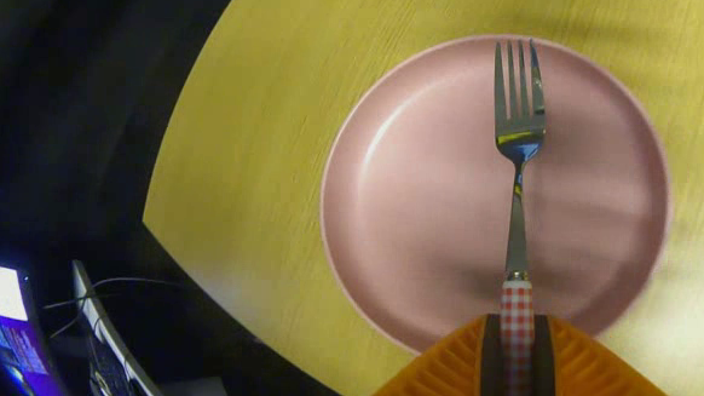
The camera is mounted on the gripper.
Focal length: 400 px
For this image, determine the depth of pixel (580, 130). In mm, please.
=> approximately 183 mm
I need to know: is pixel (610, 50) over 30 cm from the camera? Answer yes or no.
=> no
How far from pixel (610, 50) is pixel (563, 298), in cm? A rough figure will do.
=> approximately 17 cm
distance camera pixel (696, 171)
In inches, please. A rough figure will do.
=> approximately 6 in
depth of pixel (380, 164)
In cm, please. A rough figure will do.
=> approximately 25 cm
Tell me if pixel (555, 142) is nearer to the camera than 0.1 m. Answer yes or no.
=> no
